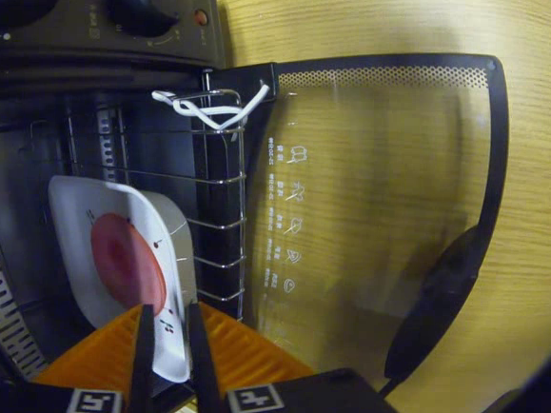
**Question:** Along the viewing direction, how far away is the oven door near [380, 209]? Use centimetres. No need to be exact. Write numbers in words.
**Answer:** Eighteen centimetres

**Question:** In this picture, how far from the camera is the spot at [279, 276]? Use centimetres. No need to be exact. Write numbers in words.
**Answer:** Twenty-two centimetres

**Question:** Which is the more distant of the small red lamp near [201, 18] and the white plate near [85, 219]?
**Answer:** The white plate

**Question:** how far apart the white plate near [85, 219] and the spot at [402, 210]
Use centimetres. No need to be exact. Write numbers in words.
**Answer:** Twenty-one centimetres

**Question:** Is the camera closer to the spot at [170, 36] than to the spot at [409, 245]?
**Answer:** Yes

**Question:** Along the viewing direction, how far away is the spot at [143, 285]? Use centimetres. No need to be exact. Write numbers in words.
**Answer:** Seventeen centimetres

